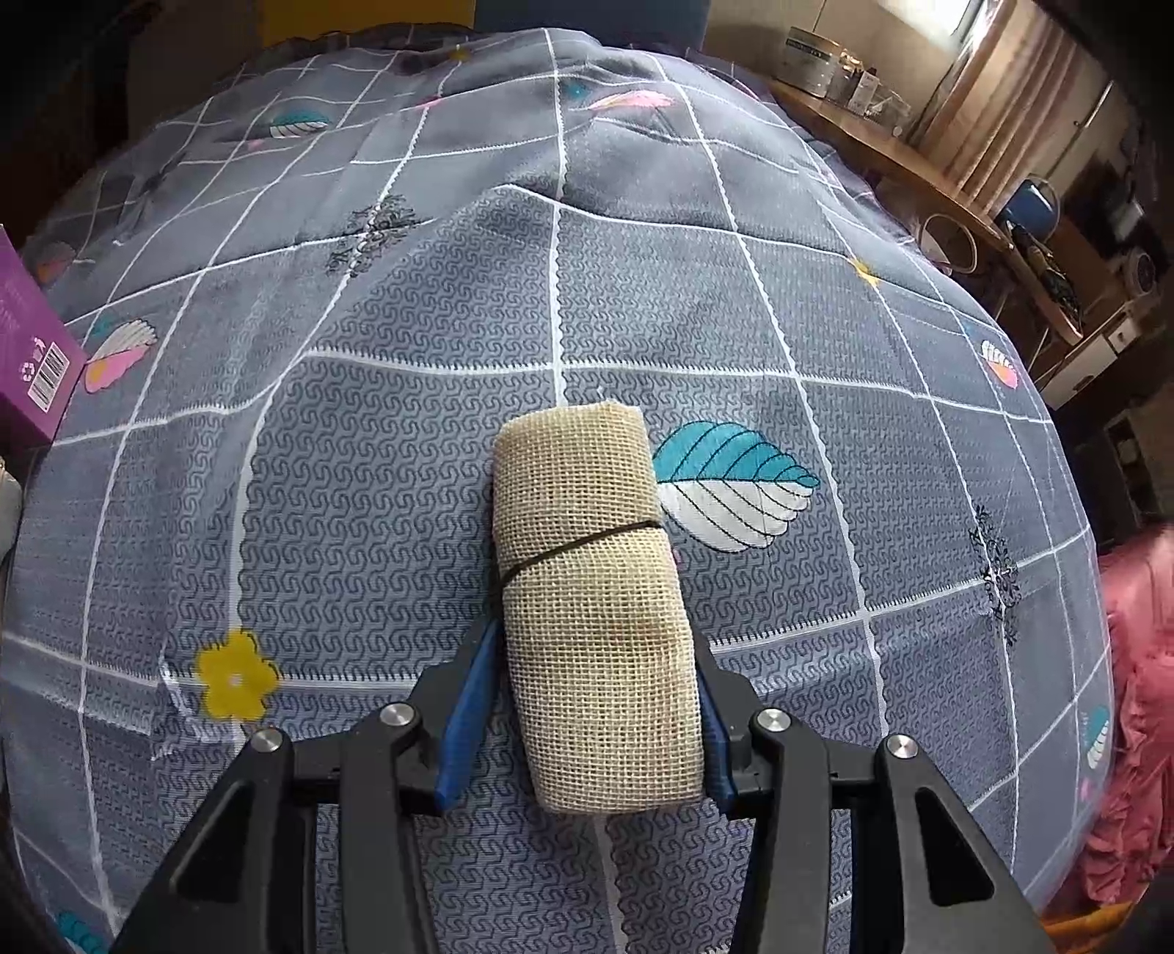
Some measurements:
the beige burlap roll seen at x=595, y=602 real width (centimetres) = 4.2
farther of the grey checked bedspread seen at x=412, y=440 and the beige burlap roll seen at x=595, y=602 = grey checked bedspread
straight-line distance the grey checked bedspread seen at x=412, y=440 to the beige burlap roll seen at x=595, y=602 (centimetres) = 8.5
